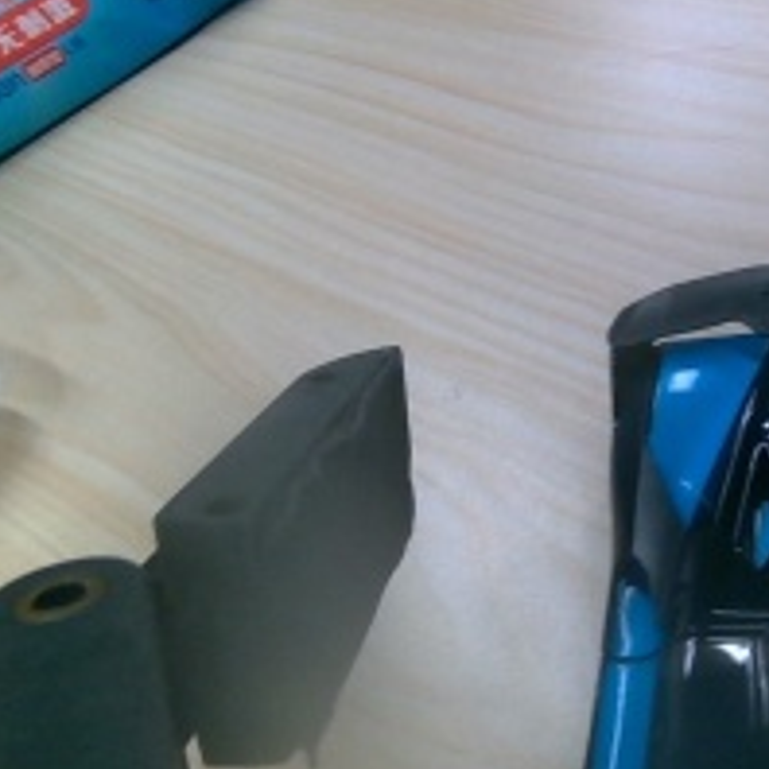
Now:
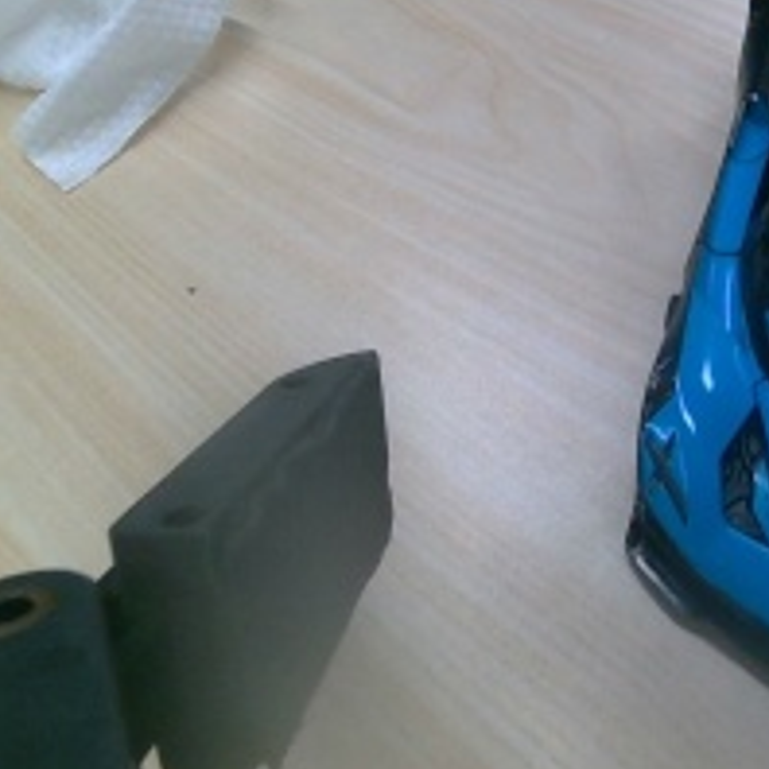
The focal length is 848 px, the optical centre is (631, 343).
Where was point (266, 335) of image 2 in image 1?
out of view
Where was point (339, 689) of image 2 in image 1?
out of view
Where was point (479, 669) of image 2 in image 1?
out of view
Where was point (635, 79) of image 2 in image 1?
[497, 457]
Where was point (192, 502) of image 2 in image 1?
on the gripper
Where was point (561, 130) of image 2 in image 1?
[409, 550]
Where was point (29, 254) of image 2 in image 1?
out of view
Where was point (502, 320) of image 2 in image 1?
out of view
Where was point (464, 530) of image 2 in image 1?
out of view
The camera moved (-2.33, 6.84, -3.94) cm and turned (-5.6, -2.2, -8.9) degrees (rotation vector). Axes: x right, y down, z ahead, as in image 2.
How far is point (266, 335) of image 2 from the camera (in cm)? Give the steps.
Match in image 1: out of view, so can't triangulate
Depth ≈ 17.7 cm
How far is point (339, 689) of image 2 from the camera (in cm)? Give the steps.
Match in image 1: out of view, so can't triangulate
Depth ≈ 13.5 cm
